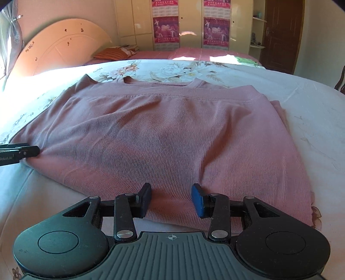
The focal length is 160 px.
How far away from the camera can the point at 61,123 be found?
0.247m

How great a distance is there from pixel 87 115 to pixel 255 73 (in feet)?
1.451

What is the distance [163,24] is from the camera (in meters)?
1.910

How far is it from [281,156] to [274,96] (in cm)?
20.5

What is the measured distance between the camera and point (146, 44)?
218.5 cm

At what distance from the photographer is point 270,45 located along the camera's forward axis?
2.109 meters

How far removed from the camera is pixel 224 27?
180.8 centimetres

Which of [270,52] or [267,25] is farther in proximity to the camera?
[270,52]

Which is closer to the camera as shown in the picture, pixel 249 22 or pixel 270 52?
pixel 249 22

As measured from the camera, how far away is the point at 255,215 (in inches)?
2.60

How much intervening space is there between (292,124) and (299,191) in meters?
0.152

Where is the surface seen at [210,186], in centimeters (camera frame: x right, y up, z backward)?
(3.5, -3.4, -14.1)

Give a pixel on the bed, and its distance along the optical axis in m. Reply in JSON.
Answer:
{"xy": [302, 112], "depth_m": 0.256}

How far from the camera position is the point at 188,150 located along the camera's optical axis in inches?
7.22

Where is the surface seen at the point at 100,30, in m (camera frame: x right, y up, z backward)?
(-0.971, 1.578, -1.544)

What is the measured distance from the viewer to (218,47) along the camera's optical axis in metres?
2.064

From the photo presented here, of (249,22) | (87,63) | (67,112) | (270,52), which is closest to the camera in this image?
(67,112)

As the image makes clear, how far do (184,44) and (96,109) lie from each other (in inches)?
96.11
